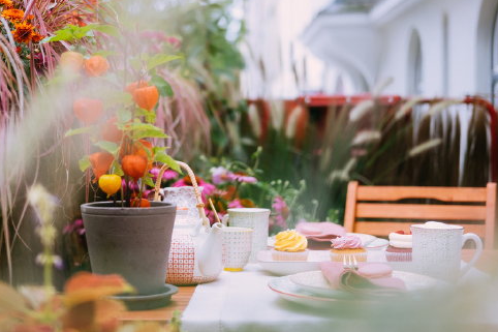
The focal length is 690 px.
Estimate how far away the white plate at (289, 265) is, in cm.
126.8
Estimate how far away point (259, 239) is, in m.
1.446
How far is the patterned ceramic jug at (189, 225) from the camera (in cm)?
118.5
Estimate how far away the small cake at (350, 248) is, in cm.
128.5
